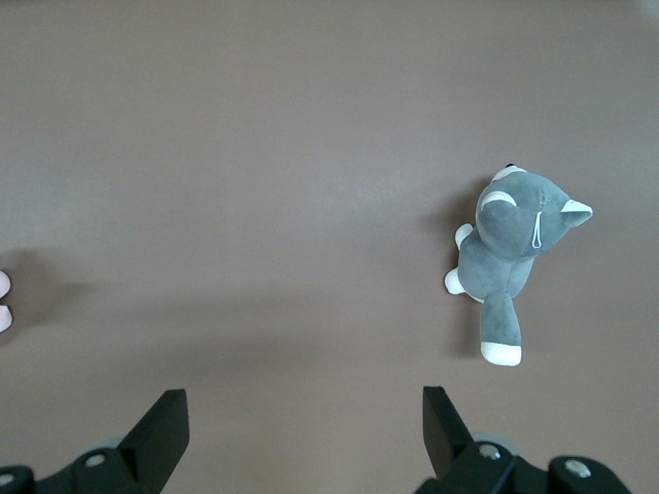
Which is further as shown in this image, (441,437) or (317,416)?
(317,416)

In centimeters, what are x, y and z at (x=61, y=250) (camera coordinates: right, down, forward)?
(-41.5, 0.3, 60.5)

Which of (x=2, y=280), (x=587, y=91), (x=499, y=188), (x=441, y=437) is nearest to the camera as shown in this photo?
(x=441, y=437)

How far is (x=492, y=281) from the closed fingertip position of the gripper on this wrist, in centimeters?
45.9

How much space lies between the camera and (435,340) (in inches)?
25.31

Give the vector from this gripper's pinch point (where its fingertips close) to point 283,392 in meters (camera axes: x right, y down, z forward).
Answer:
(-0.066, 0.170, 0.469)

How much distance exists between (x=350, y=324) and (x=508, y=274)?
0.246 meters

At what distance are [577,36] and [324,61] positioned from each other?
0.410m

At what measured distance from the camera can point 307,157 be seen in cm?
62.1

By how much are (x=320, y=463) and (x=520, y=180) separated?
0.524 metres

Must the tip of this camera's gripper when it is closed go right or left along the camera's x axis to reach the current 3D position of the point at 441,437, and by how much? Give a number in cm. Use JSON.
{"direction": "right", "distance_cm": 4.5}

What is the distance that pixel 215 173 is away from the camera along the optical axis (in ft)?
2.014

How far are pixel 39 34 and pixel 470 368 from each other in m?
0.844

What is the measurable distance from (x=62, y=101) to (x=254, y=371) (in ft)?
1.664

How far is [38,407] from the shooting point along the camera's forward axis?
61.2 cm

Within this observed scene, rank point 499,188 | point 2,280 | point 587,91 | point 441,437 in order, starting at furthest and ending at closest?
point 587,91 > point 2,280 > point 499,188 > point 441,437

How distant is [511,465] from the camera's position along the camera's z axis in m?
0.099

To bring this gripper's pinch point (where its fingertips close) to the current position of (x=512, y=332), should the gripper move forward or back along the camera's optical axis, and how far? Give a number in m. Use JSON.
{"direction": "forward", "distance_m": 0.369}

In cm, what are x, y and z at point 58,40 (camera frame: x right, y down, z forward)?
(-41.3, -31.4, 59.5)

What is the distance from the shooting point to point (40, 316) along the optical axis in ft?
1.990

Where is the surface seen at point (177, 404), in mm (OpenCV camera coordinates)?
(-55, 55, 140)

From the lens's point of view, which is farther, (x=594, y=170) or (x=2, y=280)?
(x=594, y=170)

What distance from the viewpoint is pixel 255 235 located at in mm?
621

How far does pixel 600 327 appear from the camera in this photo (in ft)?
2.154

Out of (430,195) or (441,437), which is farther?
(430,195)

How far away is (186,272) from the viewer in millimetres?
617

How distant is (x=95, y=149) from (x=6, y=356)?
346 millimetres
